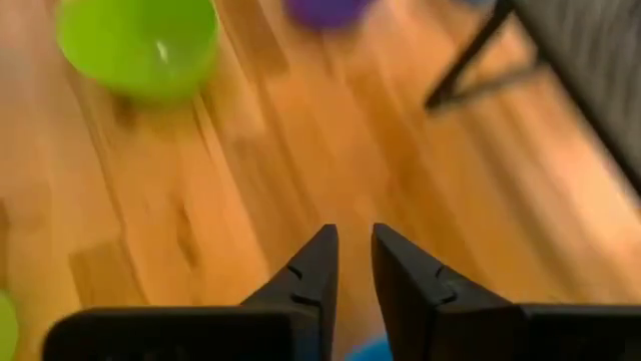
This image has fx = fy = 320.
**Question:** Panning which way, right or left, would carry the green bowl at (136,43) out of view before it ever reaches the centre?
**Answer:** Right

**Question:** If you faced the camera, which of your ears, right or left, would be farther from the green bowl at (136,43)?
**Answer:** Left

